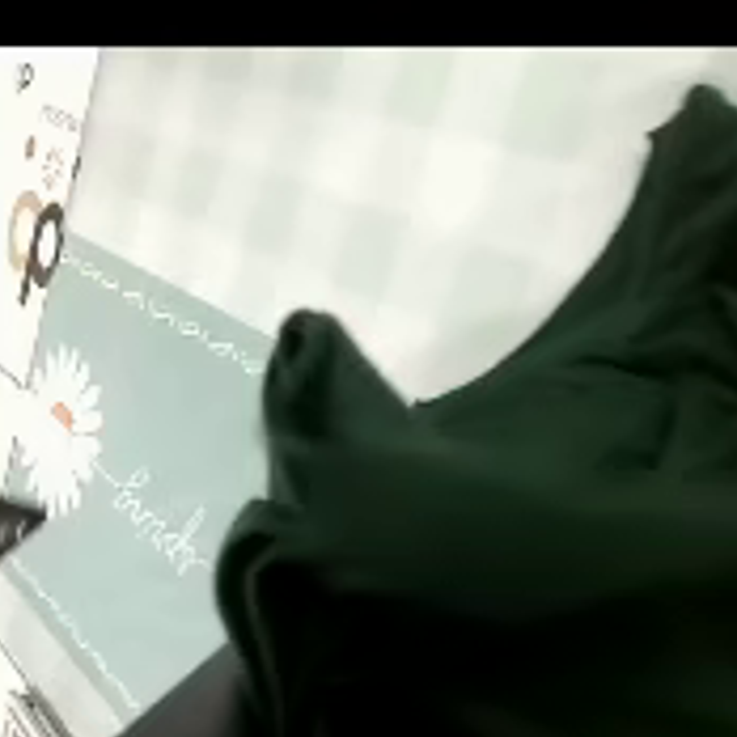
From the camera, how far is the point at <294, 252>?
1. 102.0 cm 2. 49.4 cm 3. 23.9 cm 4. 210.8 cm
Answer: 2
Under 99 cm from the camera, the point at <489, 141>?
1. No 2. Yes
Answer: 2
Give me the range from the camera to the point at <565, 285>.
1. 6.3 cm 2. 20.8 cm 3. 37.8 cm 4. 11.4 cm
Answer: 3
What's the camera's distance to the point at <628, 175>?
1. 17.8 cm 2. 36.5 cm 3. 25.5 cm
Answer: 2
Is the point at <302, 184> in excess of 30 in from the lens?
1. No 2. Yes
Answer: 1
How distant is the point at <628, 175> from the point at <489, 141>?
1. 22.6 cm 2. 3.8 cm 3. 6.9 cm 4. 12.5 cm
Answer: 3
